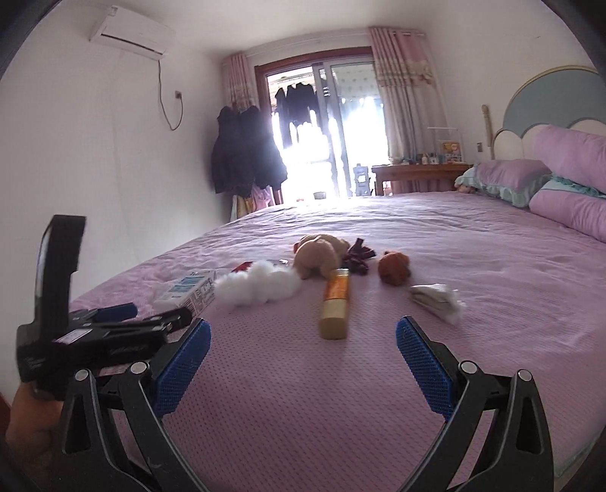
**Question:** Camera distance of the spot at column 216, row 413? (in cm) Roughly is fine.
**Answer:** approx. 15 centimeters

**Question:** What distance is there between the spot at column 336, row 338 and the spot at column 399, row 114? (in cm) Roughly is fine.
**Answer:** approx. 264 centimeters

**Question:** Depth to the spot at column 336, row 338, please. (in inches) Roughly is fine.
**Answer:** approx. 9 inches

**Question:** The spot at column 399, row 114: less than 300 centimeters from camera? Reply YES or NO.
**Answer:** YES

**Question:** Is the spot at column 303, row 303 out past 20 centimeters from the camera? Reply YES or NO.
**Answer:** YES

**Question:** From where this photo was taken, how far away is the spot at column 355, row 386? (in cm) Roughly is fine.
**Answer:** approx. 17 centimeters

